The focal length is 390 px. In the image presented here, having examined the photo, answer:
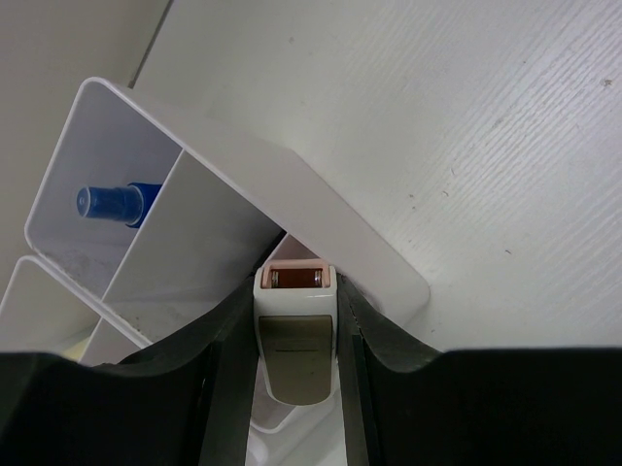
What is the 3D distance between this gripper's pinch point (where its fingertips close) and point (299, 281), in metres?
0.01

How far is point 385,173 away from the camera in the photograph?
8.98 inches

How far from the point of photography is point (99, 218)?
0.552ft

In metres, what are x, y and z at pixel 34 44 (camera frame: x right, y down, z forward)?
(-0.238, -0.164, 0.325)

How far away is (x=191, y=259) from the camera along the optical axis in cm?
20.9

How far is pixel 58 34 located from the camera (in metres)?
0.33

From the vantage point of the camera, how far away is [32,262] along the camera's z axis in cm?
19.4

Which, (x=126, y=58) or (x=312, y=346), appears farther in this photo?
(x=126, y=58)

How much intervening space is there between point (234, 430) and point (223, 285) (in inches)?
6.63

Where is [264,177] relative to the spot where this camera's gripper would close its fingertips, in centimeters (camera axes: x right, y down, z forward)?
(-1.8, -4.7, 3.3)

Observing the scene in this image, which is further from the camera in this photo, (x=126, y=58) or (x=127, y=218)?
(x=126, y=58)

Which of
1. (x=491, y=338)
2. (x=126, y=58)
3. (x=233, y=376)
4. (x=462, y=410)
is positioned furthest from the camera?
(x=126, y=58)

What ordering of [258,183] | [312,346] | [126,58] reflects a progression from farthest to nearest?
1. [126,58]
2. [258,183]
3. [312,346]

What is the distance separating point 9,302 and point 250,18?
0.25 metres

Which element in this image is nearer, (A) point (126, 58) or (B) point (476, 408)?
(B) point (476, 408)

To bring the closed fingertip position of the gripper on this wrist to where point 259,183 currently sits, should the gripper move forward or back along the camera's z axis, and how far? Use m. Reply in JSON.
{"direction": "forward", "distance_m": 0.022}

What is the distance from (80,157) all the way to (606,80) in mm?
243

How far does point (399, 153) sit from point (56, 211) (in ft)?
0.60

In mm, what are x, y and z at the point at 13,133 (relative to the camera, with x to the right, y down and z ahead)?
(-288, -98, 364)

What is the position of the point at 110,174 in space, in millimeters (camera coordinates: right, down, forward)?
(-102, -31, 192)

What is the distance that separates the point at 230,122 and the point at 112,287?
0.16 metres

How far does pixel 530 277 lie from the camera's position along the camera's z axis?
18.6cm

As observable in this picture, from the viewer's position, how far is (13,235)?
441mm

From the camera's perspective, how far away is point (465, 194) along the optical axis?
0.20 m

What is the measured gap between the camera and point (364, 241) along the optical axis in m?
0.20

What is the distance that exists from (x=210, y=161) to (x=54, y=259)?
0.10 meters

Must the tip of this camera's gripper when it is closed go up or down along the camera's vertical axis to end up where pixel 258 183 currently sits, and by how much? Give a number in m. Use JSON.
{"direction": "up", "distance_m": 0.042}
